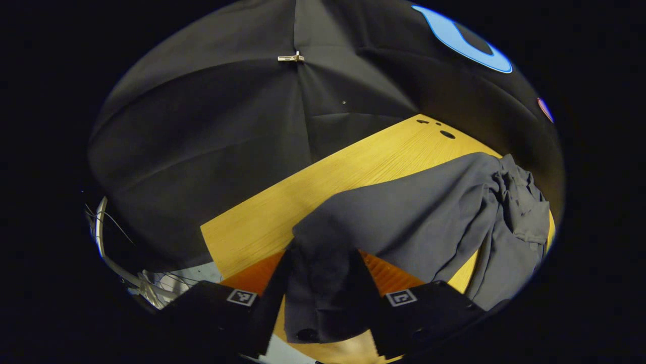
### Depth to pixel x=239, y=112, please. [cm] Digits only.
41.6

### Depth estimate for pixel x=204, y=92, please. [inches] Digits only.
12.1

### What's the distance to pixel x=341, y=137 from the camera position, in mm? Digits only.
622

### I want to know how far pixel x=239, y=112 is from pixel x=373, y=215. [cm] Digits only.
50.3

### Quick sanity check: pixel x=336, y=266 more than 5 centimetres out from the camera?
Yes

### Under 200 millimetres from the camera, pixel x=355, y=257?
Yes

